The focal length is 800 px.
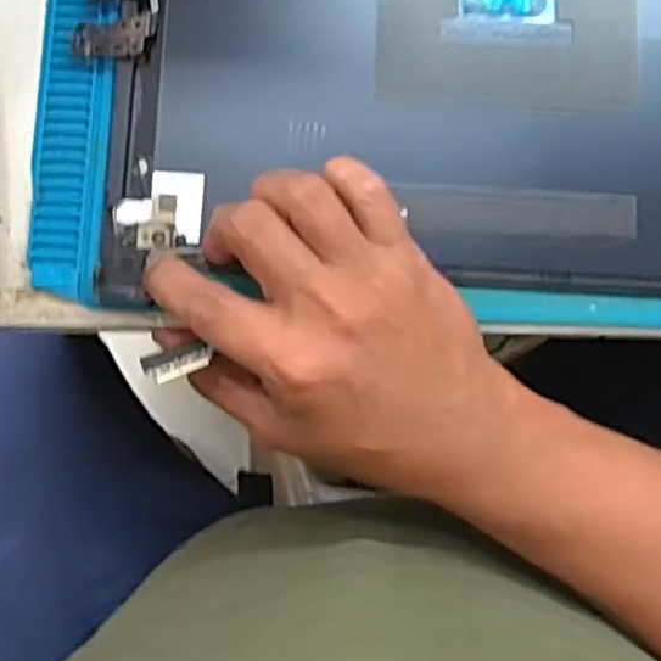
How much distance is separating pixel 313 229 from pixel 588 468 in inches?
5.92

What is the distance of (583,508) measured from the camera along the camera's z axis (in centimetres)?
34.6

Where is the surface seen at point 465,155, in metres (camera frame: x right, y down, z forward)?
(0.062, -0.082, 0.366)

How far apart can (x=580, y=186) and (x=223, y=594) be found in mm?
234

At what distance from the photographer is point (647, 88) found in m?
0.36

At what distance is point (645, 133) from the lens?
0.36 metres

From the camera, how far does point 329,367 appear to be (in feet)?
1.00

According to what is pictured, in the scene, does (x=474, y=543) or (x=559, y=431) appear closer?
(x=559, y=431)

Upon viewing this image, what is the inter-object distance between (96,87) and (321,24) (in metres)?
0.11

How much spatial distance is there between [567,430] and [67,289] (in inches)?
8.81

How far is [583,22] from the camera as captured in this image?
0.36m

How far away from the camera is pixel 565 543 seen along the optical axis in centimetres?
35.1

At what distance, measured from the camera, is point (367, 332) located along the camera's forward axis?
309 mm

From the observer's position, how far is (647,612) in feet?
1.15

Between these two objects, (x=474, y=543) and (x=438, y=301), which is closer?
(x=438, y=301)

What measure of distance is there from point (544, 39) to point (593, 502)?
0.20 metres

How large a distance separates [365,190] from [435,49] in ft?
0.31

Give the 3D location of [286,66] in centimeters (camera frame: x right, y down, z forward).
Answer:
(-2.1, -12.4, 35.9)

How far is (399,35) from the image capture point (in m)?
0.36

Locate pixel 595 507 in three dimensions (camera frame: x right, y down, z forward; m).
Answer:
(0.106, 0.067, 0.346)
